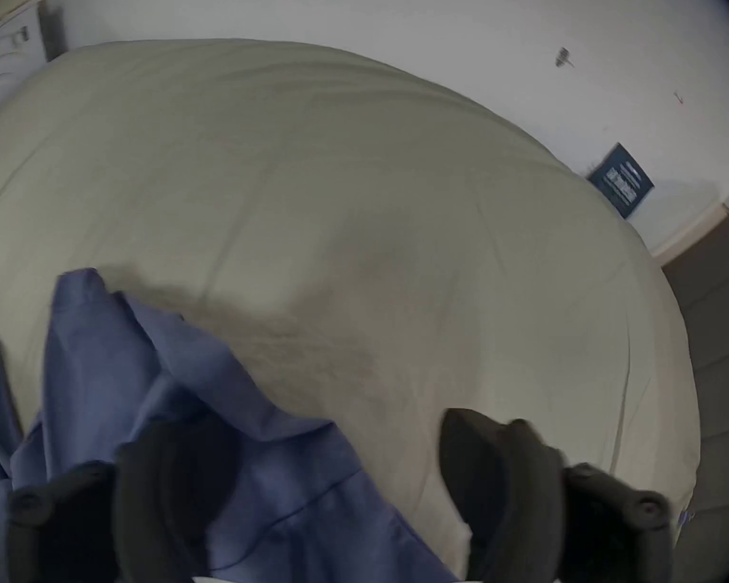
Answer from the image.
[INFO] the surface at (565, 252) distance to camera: 23.6 centimetres
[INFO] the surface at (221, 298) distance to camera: 12.6 centimetres
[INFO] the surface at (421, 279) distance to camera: 16.5 centimetres
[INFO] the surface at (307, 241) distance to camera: 15.5 centimetres
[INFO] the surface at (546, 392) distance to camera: 15.6 centimetres
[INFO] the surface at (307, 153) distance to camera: 19.1 centimetres
